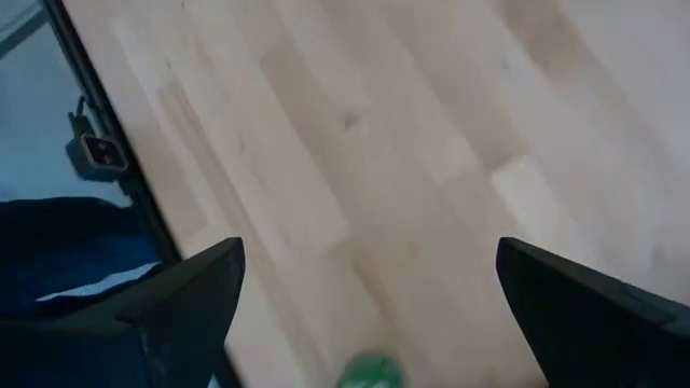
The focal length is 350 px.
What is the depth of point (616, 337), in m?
0.070
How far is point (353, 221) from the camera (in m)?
0.368
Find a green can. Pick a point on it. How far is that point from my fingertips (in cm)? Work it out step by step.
Where the fingertips would meet: at (378, 253), depth ~ 10.9 cm
Green can: at (367, 371), depth ~ 32.4 cm
Forward = object depth - fingertip depth = 32.4 - 10.9 = 21.5 cm
Right of the fingertips ~ 1.0 cm
Down from the fingertips ~ 14.6 cm
Total distance = sqrt(forward**2 + right**2 + down**2) = sqrt(21.5**2 + 1.0**2 + 14.6**2) = 26.0 cm
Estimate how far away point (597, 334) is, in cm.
7.4
